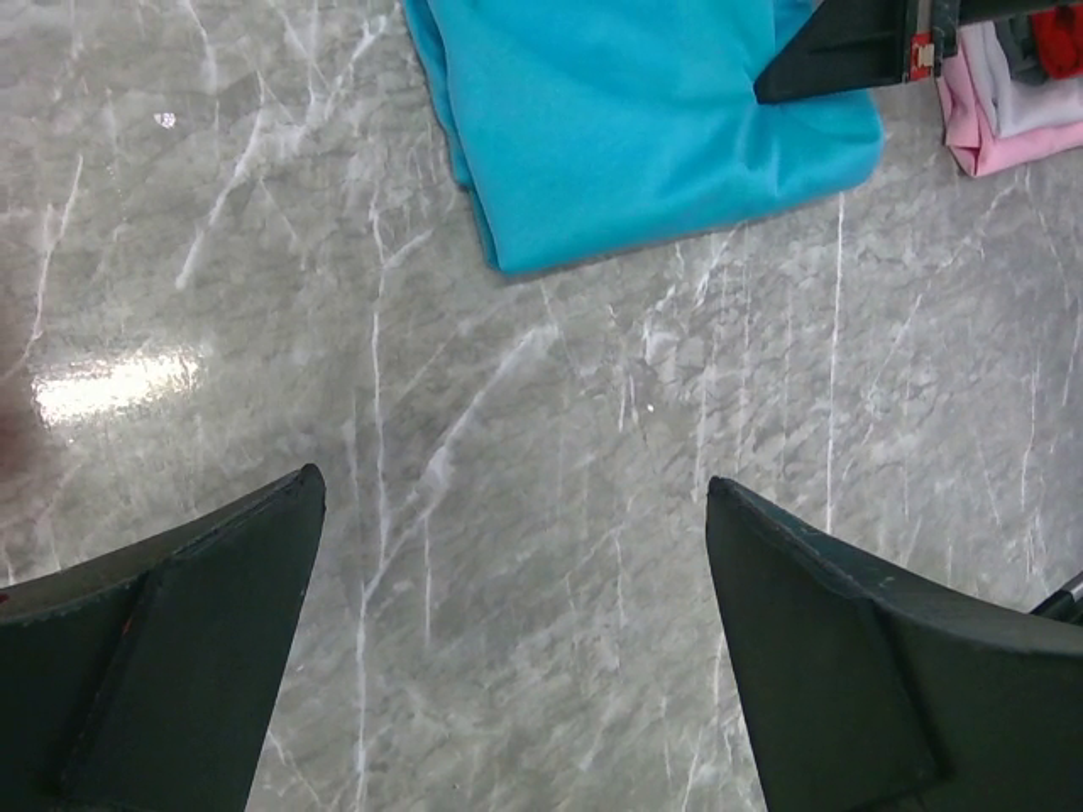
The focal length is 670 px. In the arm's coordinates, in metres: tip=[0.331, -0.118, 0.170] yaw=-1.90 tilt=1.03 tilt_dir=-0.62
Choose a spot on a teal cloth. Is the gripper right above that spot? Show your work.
Teal cloth: pixel (606, 127)
Spot straight below the gripper: (368, 475)
Gap right in the image ≈ 0.099 m
Gap up in the image ≈ 0.166 m
Image right, in the arm's axes = (cos(yaw), sin(yaw)) = (cos(-1.90), sin(-1.90)) = (-0.323, -0.946)
Image up, in the arm's axes = (-sin(yaw), cos(yaw)) = (0.946, -0.323)
Move = gap right × image right + gap up × image up = 0.099 × (-0.323, -0.946) + 0.166 × (0.946, -0.323) = (0.125, -0.147) m
New position = tip + move = (0.331, -0.118) + (0.125, -0.147) = (0.456, -0.265) m
Length of the move = √(0.125² + (-0.147)²) = 0.193 m
Lined up (within 0.02 m)? 0.193 ≥ 0.02, so no
